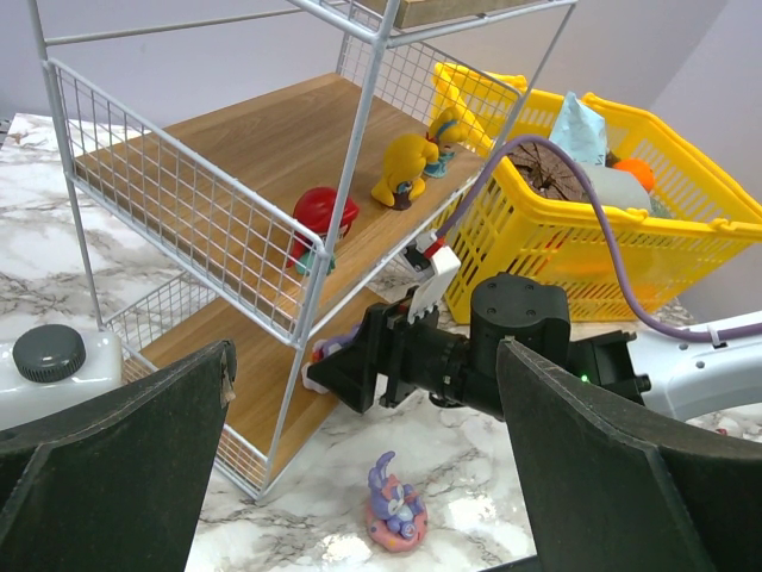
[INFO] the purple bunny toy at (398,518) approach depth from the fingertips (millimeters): 32
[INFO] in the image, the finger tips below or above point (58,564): above
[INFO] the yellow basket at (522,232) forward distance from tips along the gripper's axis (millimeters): 293
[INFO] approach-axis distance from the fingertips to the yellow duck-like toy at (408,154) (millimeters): 202
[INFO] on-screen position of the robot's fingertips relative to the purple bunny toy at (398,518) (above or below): above
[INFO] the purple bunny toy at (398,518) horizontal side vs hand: right
